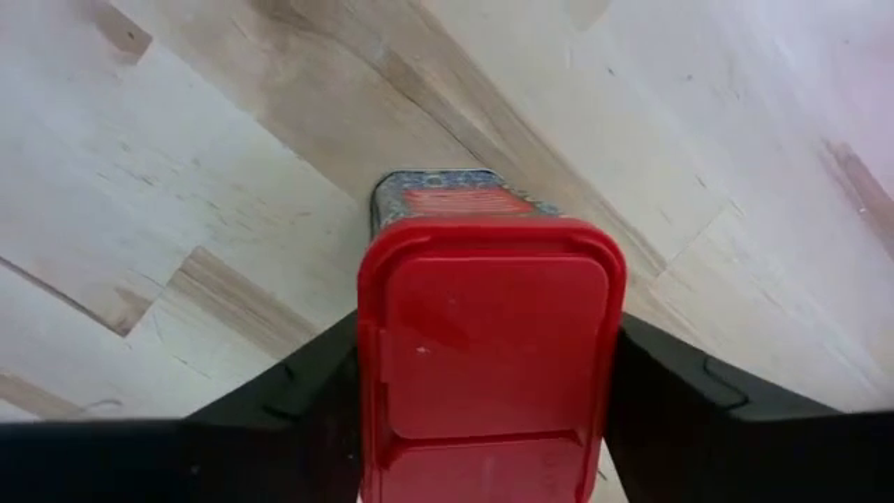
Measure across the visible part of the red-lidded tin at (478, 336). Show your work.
True size ≈ 4.5 cm
Opposite edges: (359, 336), (615, 336)
Size in the image = 615 − 359 = 256 px
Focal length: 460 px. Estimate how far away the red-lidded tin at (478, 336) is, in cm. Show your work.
Distance = focal length × true size / size in the image = 460 × 4.5 / 256 = 8.1 cm
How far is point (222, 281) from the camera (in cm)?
15.2
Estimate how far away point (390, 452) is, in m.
0.082
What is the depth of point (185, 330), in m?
0.155
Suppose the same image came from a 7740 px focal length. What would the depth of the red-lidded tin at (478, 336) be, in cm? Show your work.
Distance = focal length × true size / size in the image = 7740 × 4.5 / 256 = 136.1 cm
